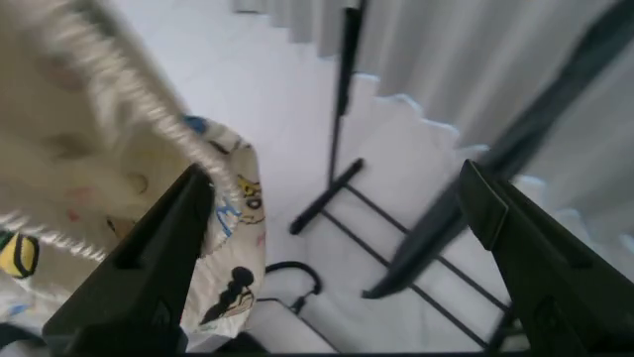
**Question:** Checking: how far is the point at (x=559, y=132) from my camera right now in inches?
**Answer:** 41.0

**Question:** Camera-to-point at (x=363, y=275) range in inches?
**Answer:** 42.6

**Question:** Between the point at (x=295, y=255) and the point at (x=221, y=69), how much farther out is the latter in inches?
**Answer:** 16.3

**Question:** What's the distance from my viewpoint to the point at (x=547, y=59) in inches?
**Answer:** 36.7

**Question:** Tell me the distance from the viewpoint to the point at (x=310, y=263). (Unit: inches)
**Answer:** 43.3

